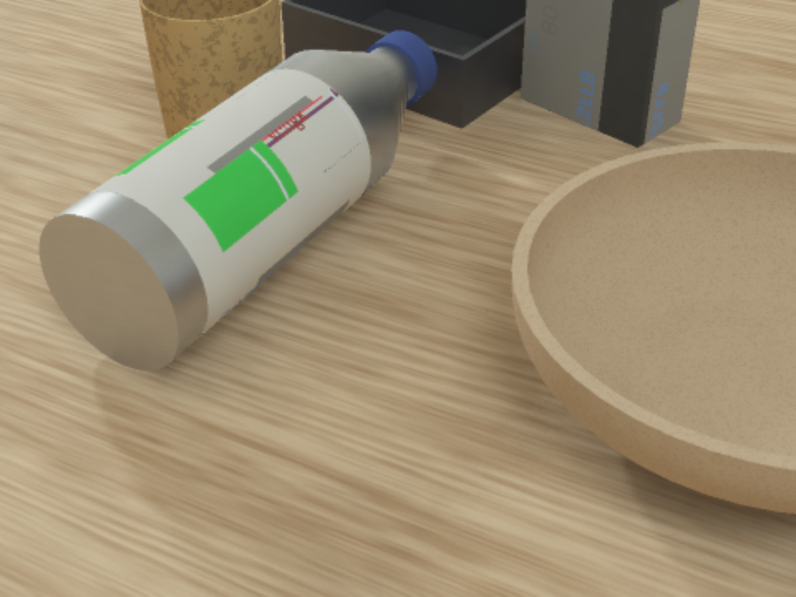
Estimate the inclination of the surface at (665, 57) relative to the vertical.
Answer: 0°
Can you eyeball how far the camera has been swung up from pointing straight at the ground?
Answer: 52°
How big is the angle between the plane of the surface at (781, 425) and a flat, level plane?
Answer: 0°
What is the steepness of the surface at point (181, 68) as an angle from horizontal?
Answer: 88°
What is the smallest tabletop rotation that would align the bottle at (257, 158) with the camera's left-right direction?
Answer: 59°
